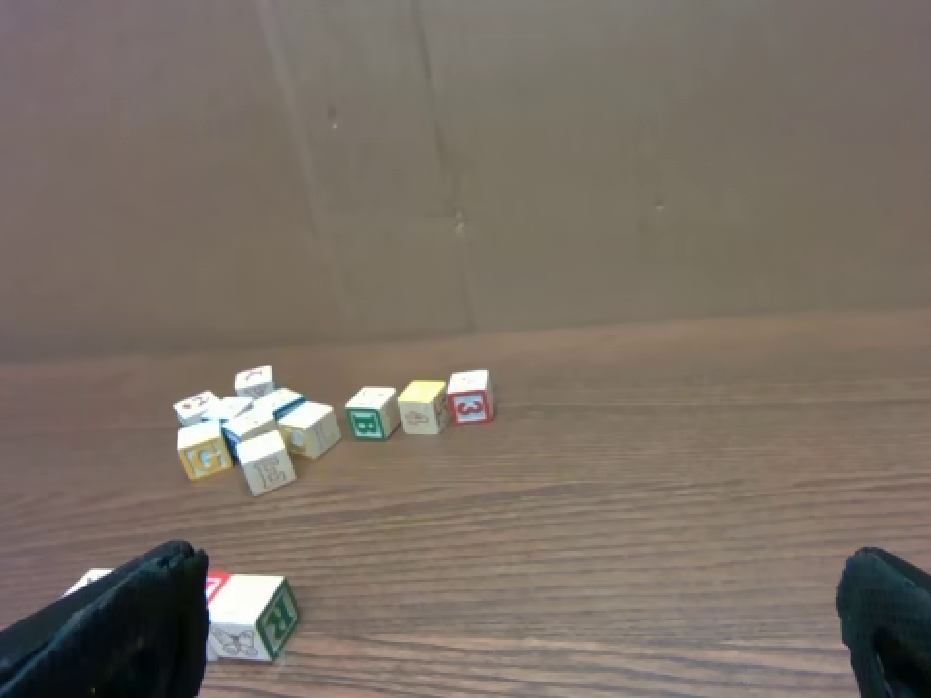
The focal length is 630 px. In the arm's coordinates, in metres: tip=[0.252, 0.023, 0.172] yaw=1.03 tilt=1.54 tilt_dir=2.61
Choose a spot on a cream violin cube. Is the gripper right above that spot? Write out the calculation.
Cream violin cube: at (266, 466)
Where the gripper would land: below the picture
Offset right in the picture ≈ -0.214 m
Offset up in the picture ≈ 0.283 m
Picture right, in the arm's axes = (cos(yaw), sin(yaw)) = (cos(1.03), sin(1.03)) = (0.515, 0.857)
Picture up, in the arm's axes = (-sin(yaw), cos(yaw)) = (-0.857, 0.515)
Move = offset right · picture right + offset up · picture up = -0.214 · (0.515, 0.857) + 0.283 · (-0.857, 0.515) = (-0.353, -0.038) m
Target = tip + move = (0.252, 0.023) + (-0.353, -0.038) = (-0.101, -0.015) m
Distance to move = √((-0.353)² + (-0.038)²) = 0.355 m
Lined up (within 0.02 m)? 0.355 ≥ 0.02, so no
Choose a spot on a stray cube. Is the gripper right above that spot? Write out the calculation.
Stray cube: at (371, 408)
Where the gripper would land: below the picture
Offset right in the picture ≈ -0.151 m
Offset up in the picture ≈ 0.337 m
Picture right, in the arm's axes = (cos(yaw), sin(yaw)) = (cos(1.03), sin(1.03)) = (0.515, 0.857)
Picture up, in the arm's axes = (-sin(yaw), cos(yaw)) = (-0.857, 0.515)
Move = offset right · picture right + offset up · picture up = -0.151 · (0.515, 0.857) + 0.337 · (-0.857, 0.515) = (-0.367, 0.044) m
Target = tip + move = (0.252, 0.023) + (-0.367, 0.044) = (-0.115, 0.067) m
Distance to move = √((-0.367)² + 0.044²) = 0.370 m
Lined up (within 0.02 m)? 0.370 ≥ 0.02, so no
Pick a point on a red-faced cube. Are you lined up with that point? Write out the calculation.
Red-faced cube: at (470, 390)
Where the gripper would land: below the picture
Offset right in the picture ≈ -0.076 m
Offset up in the picture ≈ 0.346 m
Picture right, in the arm's axes = (cos(yaw), sin(yaw)) = (cos(1.03), sin(1.03)) = (0.515, 0.857)
Picture up, in the arm's axes = (-sin(yaw), cos(yaw)) = (-0.857, 0.515)
Move = offset right · picture right + offset up · picture up = -0.076 · (0.515, 0.857) + 0.346 · (-0.857, 0.515) = (-0.336, 0.113) m
Target = tip + move = (0.252, 0.023) + (-0.336, 0.113) = (-0.084, 0.136) m
Distance to move = √((-0.336)² + 0.113²) = 0.354 m
Lined up (within 0.02 m)? 0.354 ≥ 0.02, so no
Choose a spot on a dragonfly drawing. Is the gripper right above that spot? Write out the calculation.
Dragonfly drawing: at (237, 642)
Where the gripper would land: below the picture
Offset right in the picture ≈ -0.171 m
Offset up in the picture ≈ 0.139 m
Picture right, in the arm's axes = (cos(yaw), sin(yaw)) = (cos(1.03), sin(1.03)) = (0.515, 0.857)
Picture up, in the arm's axes = (-sin(yaw), cos(yaw)) = (-0.857, 0.515)
Move = offset right · picture right + offset up · picture up = -0.171 · (0.515, 0.857) + 0.139 · (-0.857, 0.515) = (-0.207, -0.075) m
Target = tip + move = (0.252, 0.023) + (-0.207, -0.075) = (0.045, -0.052) m
Distance to move = √((-0.207)² + (-0.075)²) = 0.220 m
Lined up (within 0.02 m)? 0.220 ≥ 0.02, so no
